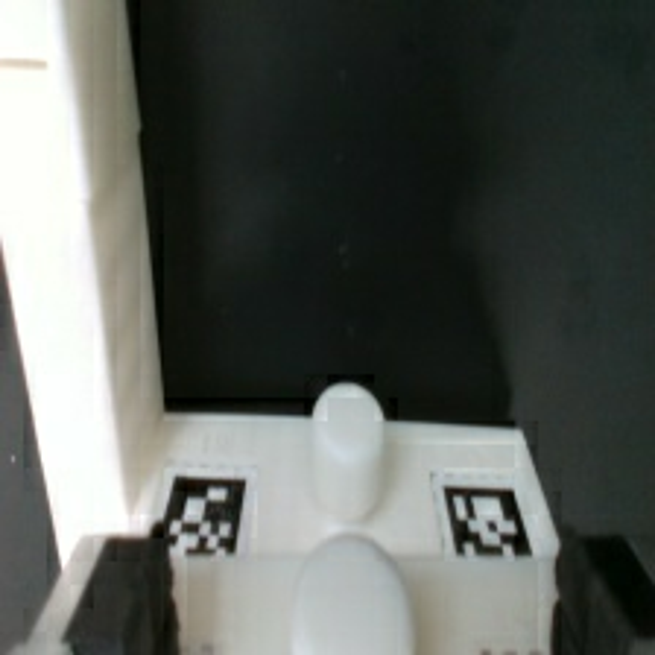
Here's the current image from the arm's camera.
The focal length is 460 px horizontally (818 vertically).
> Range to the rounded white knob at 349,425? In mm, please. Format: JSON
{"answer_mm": 120}
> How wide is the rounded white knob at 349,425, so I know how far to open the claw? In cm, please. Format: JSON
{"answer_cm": 1.7}
